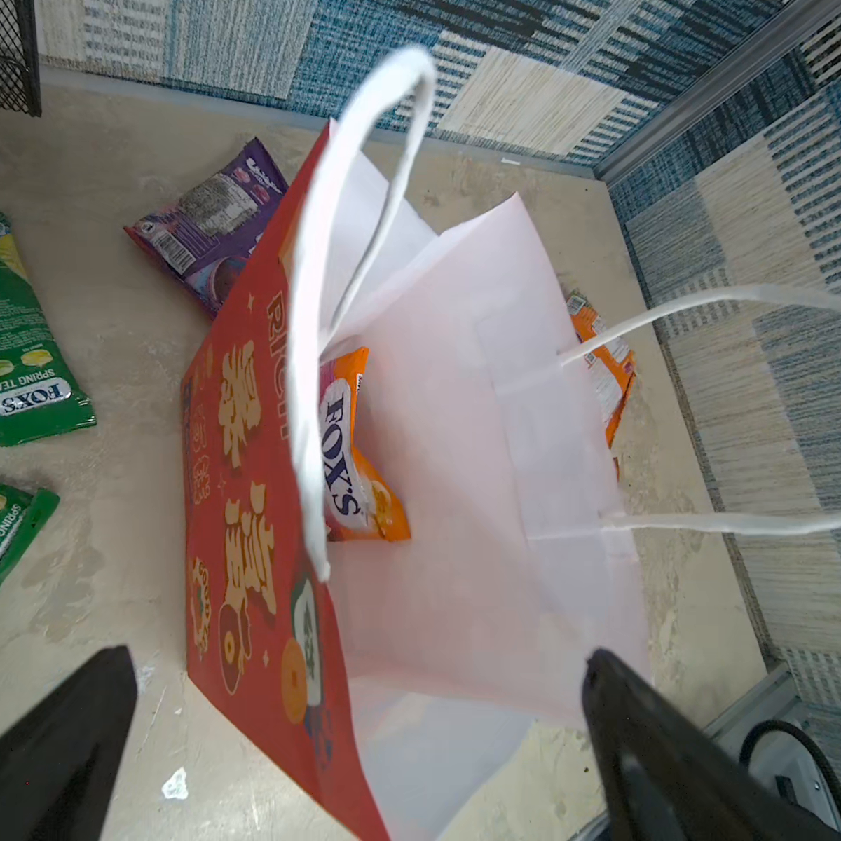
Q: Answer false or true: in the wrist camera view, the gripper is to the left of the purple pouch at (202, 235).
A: false
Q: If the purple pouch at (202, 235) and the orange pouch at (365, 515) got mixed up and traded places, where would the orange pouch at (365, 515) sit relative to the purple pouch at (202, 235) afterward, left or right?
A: left
